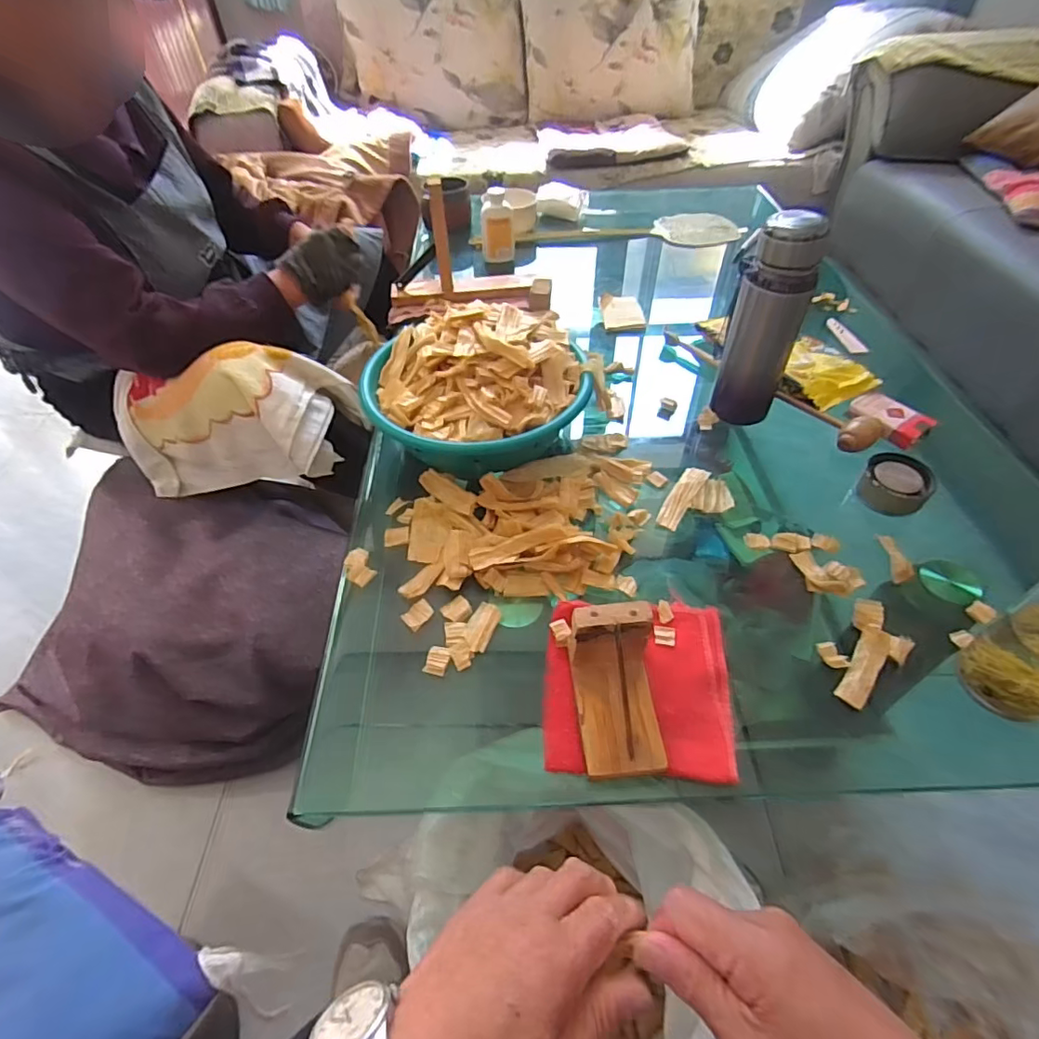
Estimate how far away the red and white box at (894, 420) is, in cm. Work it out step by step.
Endpoints: (851, 401), (924, 437)
True size ≈ 9.9 cm
Apparent size = sqrt((924 - 851)^2 + (437 - 401)^2) = 81 px
Focal length ≈ 550 px
Distance from the camera = focal length * true size / apparent size = 550 * 9.9 / 81 = 67.2 cm
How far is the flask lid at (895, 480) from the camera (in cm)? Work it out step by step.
Endpoints: (856, 485), (935, 485)
True size ≈ 8.5 cm
Apparent size = 935 - 856 = 79 px
Distance from the camera = focal length * true size / apparent size = 550 * 8.5 / 79 = 59.2 cm
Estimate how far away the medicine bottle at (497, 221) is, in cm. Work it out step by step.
Endpoints: (495, 186), (499, 266)
True size ≈ 14.3 cm
Apparent size = sqrt((499 - 495)^2 + (266 - 186)^2) = 80 px
Distance from the camera = focal length * true size / apparent size = 550 * 14.3 / 80 = 98.3 cm
